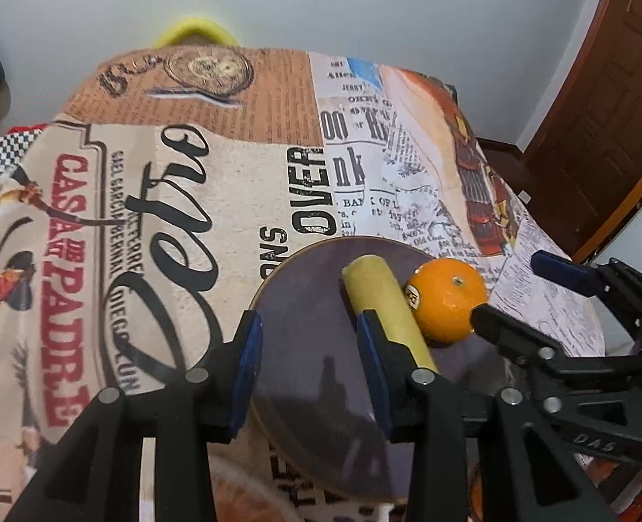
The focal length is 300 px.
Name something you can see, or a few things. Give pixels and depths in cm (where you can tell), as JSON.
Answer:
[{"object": "wooden door", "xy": [617, 96]}, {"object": "orange", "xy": [449, 301], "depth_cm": 19.0}, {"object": "dark purple plate", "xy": [311, 318], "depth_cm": 20.1}]

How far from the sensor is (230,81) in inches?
13.46

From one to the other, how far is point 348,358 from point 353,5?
1.242 metres

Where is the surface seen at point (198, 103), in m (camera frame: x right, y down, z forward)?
(-0.143, -0.181, 0.299)

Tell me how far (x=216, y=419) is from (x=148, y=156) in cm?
27.3

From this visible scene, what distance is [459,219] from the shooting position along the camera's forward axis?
30.6cm

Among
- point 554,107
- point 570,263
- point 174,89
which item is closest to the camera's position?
point 570,263

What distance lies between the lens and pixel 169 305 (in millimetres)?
188

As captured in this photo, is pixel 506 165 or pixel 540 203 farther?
pixel 506 165

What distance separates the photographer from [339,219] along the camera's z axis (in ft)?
0.920

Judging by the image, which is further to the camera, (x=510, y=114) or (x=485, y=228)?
(x=510, y=114)

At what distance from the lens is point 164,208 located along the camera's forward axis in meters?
0.226

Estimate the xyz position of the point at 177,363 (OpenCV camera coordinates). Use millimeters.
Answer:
(-88, 65, 167)

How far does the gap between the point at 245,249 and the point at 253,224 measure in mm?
27

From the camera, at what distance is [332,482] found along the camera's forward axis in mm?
132

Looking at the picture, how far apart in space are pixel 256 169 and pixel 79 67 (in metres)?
1.149

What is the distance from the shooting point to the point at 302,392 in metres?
0.171

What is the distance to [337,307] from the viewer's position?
0.694 feet
